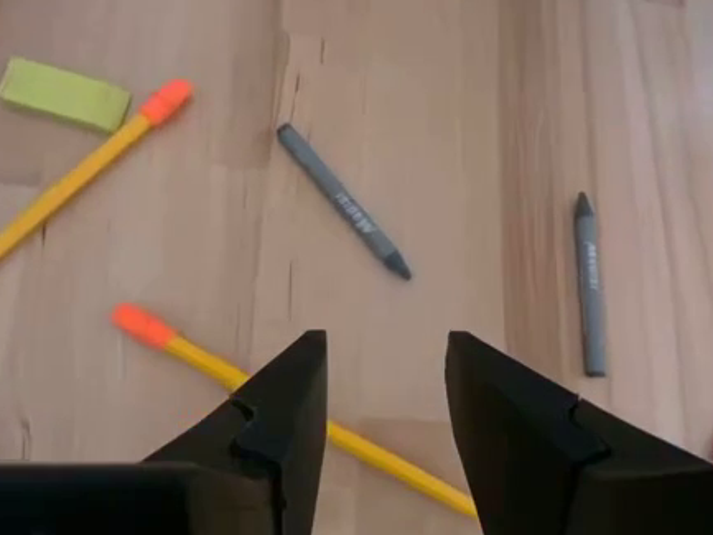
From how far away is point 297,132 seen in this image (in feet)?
0.780

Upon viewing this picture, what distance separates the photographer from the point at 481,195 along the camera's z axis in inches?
10.02

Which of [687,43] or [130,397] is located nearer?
[130,397]

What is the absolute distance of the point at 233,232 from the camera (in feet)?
0.741

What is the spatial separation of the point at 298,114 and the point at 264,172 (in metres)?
0.033

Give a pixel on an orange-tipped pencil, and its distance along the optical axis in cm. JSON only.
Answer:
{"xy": [213, 366], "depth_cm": 20.5}

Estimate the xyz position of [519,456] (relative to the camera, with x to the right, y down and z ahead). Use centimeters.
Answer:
(2.3, 2.6, 7.5)

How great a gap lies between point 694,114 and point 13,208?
33.8 cm

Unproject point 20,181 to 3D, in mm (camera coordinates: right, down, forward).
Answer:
(-137, -35, 213)

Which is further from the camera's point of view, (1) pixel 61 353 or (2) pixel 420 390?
(2) pixel 420 390

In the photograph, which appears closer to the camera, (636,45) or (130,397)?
(130,397)

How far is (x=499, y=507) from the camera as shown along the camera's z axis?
0.082 meters

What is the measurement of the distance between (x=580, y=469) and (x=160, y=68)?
0.239 m

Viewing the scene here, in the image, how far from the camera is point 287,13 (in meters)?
0.257

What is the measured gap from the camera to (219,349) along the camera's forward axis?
213mm

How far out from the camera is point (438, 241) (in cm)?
24.4

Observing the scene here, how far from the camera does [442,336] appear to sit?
0.233m

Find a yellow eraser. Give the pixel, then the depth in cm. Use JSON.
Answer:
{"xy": [63, 94], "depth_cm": 21.9}

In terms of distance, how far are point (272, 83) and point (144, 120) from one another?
61 mm
